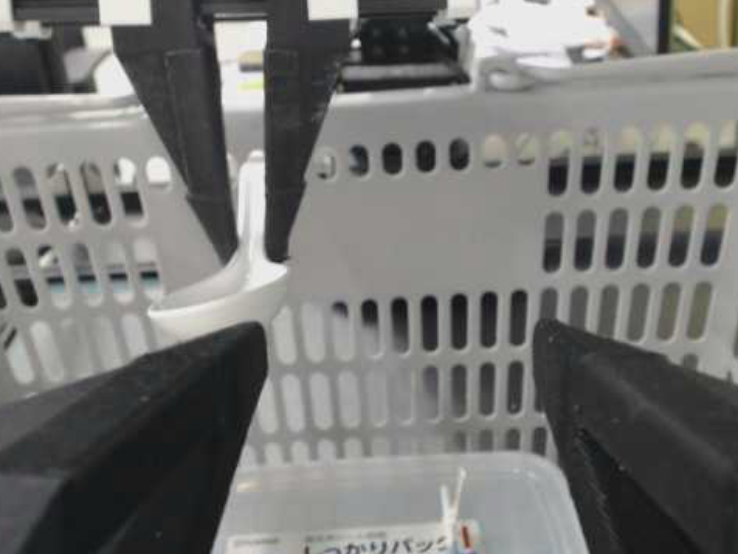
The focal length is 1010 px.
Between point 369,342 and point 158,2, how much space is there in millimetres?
200

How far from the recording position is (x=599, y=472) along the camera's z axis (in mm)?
129

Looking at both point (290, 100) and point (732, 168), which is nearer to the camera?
point (290, 100)

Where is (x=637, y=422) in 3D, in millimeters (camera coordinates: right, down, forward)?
(29, 16, 107)

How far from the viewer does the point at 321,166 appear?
0.40m

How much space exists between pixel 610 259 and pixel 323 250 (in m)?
0.12

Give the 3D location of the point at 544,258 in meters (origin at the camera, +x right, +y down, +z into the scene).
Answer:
(0.072, -0.008, 0.412)

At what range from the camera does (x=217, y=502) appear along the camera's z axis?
13.3 cm

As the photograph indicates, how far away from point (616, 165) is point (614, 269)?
0.148 ft

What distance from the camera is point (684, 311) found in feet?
1.42

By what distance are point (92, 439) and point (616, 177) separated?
1.079ft

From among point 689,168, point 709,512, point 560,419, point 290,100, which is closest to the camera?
point 709,512

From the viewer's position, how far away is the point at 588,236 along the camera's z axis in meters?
0.41

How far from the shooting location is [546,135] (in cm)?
39.6

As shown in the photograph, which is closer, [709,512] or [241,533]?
[709,512]

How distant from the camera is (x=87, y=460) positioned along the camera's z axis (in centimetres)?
9.1

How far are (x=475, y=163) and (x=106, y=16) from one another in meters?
0.17

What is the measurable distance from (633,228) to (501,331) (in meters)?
0.07

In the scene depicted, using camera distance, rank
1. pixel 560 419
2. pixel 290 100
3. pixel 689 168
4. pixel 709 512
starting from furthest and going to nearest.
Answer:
pixel 689 168, pixel 290 100, pixel 560 419, pixel 709 512

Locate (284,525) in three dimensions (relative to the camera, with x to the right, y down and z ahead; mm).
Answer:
(-37, 108, 437)

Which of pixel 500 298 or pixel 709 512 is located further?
pixel 500 298

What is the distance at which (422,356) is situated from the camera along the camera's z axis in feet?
1.44

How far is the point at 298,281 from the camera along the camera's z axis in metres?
0.42
